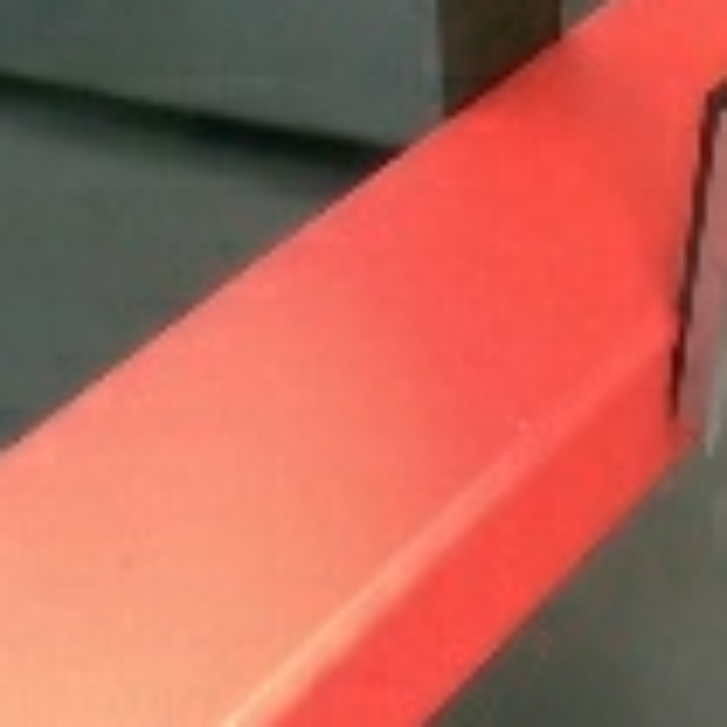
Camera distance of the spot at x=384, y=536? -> Roughly 127 millimeters.
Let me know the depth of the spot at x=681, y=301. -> Roughly 142 millimeters.
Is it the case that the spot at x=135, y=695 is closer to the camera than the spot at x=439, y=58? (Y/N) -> Y.
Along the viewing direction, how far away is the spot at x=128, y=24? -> Roughly 294 millimeters.
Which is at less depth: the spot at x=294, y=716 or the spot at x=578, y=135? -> The spot at x=294, y=716.
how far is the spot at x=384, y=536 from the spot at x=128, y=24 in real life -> Roughly 195 millimeters.
